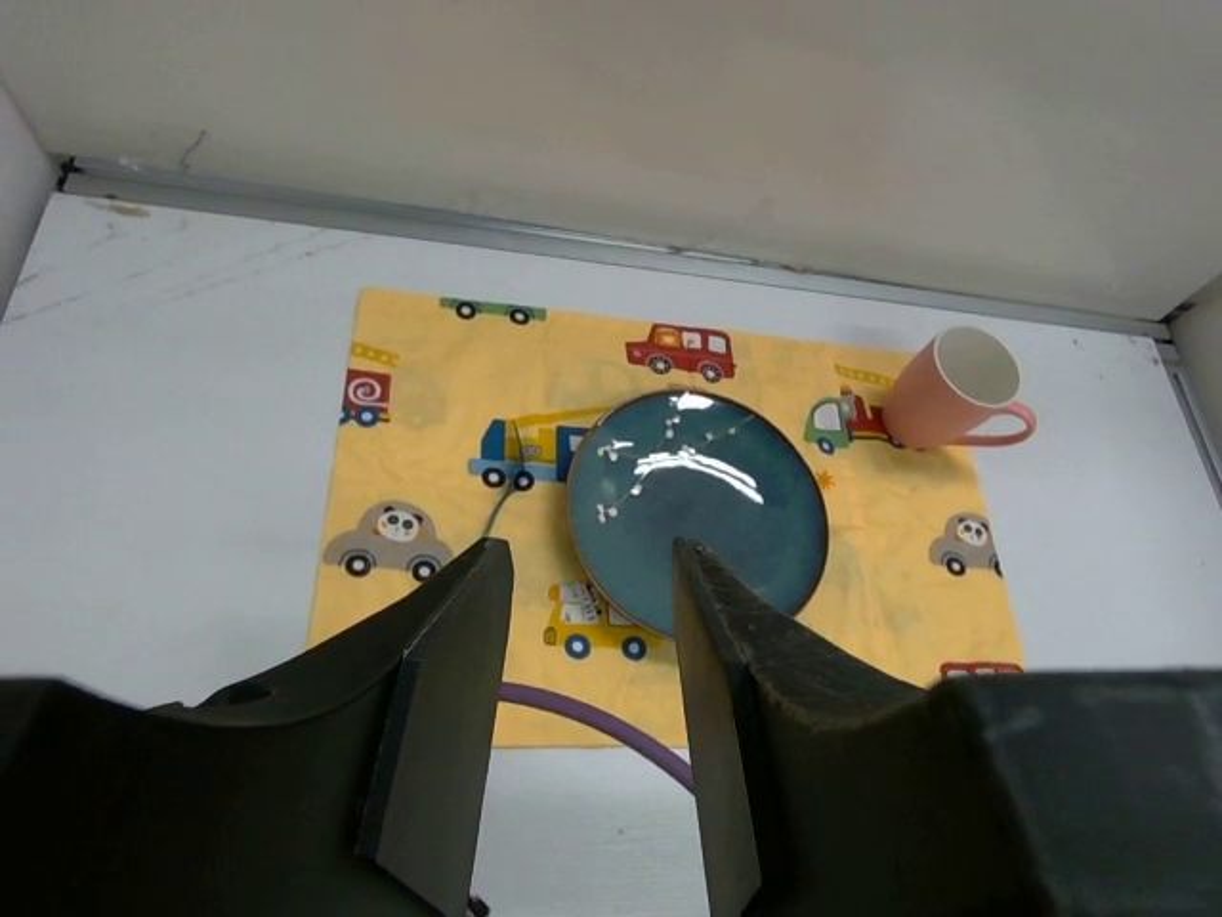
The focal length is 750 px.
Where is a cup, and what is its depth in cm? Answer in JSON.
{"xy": [961, 381], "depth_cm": 65.6}
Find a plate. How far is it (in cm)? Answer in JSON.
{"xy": [676, 463], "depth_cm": 61.7}
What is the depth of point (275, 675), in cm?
8.1
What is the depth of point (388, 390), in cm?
59.5
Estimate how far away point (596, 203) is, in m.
0.68
